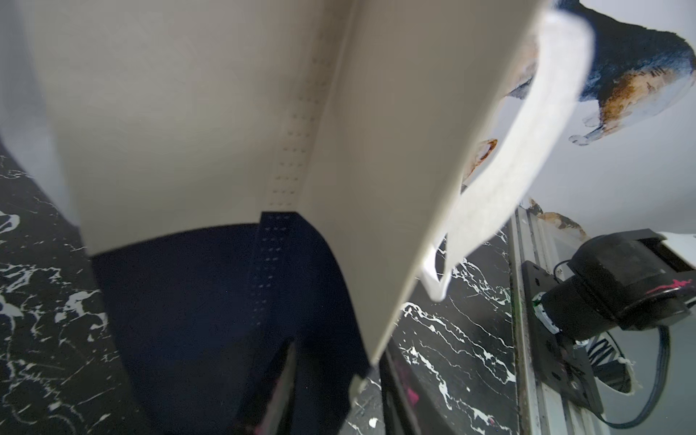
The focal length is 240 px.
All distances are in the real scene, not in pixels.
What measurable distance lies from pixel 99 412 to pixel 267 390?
0.187 meters

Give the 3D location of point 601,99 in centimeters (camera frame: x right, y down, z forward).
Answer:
(47.6, -19.2, 44.2)

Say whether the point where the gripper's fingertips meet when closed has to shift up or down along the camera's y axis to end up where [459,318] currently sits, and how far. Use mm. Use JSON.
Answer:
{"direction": "down", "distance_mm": 77}

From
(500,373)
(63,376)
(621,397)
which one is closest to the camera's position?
(63,376)

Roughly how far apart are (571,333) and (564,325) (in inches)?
0.48

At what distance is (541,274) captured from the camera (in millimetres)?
408

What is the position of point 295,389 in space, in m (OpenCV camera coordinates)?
(-0.014, 0.053, 0.078)

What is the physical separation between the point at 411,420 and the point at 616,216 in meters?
0.722

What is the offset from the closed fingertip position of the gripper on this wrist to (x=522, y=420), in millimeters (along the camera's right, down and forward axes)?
(187, 150, 155)

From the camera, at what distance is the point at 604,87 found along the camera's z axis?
0.433m

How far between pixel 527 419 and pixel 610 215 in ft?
1.639

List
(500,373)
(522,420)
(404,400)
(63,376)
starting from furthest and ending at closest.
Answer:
(500,373)
(522,420)
(63,376)
(404,400)

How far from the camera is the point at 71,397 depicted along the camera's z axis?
16.1 cm

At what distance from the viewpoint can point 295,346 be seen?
86 mm

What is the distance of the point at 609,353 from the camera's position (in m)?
0.344

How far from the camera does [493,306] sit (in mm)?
344

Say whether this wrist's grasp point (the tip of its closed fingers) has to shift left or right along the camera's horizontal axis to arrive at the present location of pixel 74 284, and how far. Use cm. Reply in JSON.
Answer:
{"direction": "left", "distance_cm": 22.3}

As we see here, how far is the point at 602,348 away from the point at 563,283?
0.400 ft

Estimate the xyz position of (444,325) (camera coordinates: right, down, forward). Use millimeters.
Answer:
(127, 129, 296)

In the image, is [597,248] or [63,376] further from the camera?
[597,248]

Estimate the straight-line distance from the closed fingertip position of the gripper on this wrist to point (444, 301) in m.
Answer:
0.272

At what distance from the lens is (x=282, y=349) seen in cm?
8.4

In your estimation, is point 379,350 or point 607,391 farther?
point 607,391

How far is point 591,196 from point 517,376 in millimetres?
452

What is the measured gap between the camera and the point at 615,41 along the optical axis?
405 mm

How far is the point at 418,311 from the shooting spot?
0.975 feet

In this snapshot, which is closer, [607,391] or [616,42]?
[607,391]
